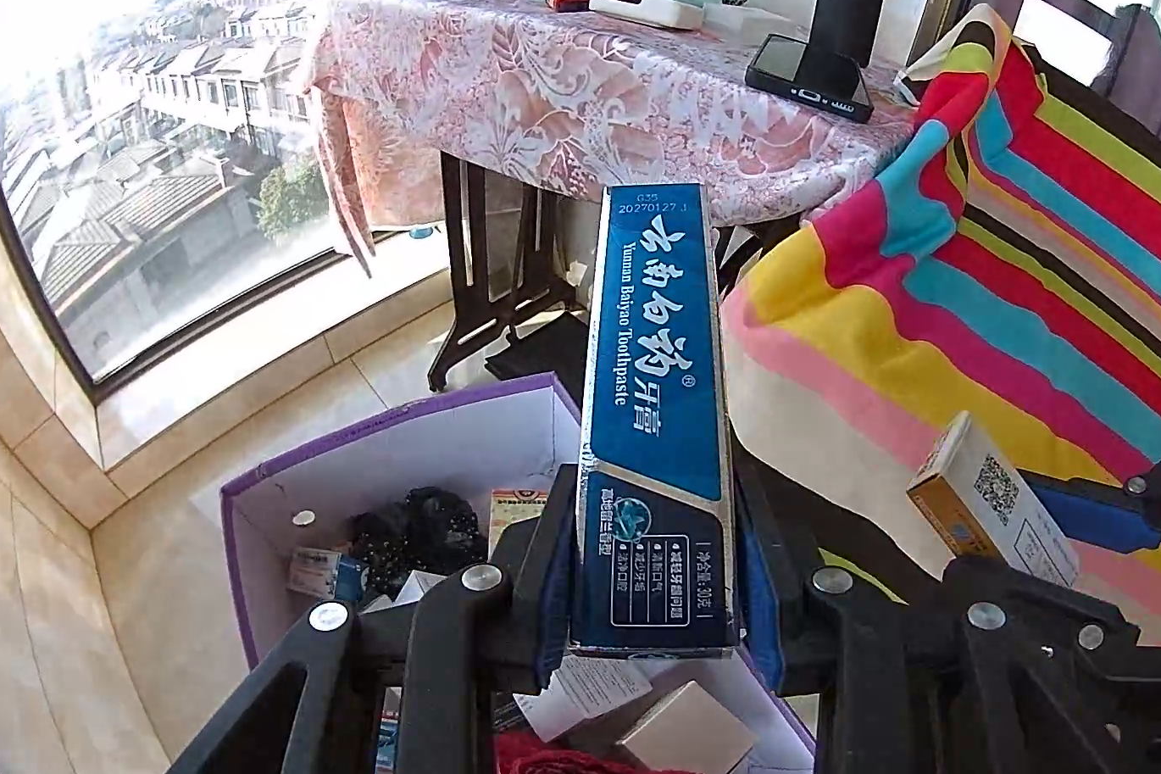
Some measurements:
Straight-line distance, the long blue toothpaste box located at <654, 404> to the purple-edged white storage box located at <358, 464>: 281 millimeters.
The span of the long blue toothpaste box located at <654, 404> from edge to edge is 28 millimeters.
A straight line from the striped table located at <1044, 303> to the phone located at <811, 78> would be 232 millimeters long.
